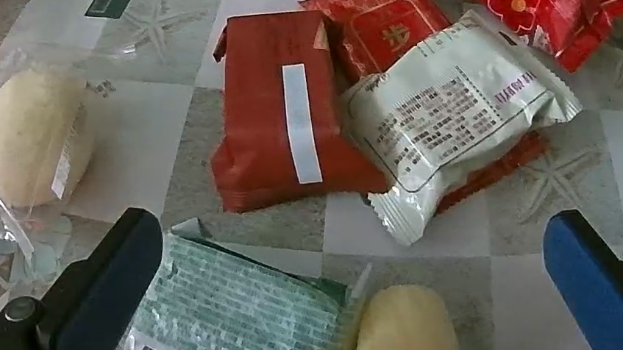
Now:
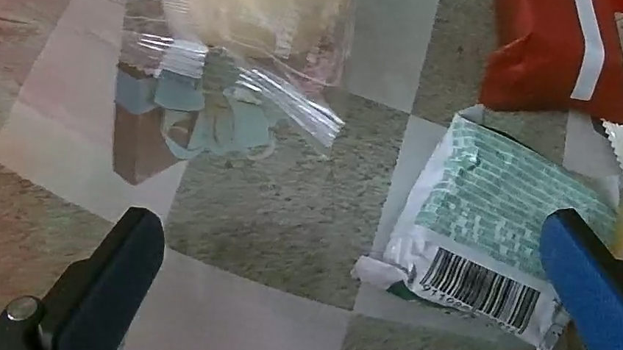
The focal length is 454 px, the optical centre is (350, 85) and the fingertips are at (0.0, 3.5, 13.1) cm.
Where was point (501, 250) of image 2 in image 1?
[198, 349]
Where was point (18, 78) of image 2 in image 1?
out of view
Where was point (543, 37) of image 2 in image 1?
[238, 136]
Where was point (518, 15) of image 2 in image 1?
[225, 120]
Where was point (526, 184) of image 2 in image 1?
[222, 287]
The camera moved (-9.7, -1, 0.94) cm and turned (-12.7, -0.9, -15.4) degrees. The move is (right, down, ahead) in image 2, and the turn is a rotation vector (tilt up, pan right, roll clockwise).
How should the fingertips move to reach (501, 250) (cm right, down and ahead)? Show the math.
Same point in image 1: (198, 349)
Lens distortion: too large to triangulate
Estimated depth ≈ 11.1 cm
Right of the camera ≈ 4.0 cm
Down from the camera ≈ 4.4 cm
Offset = (right, down, depth) − fingertips = (4.0, 4.4, 11.1) − (0.0, 3.5, 13.1) = (4.0, 0.9, -2.0) cm
Would closing now pinch that exact spot? maybe
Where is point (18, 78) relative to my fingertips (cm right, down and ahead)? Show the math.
Same point in image 1: out of view, so can't triangulate
Estimated depth ≈ 11.7 cm
Right of the camera ≈ -10.6 cm
Down from the camera ≈ -0.2 cm
Offset = (right, down, depth) − fingertips = (-10.6, -0.2, 11.7) − (0.0, 3.5, 13.1) = (-10.6, -3.7, -1.4) cm
Would closing now pinch that exact spot? no
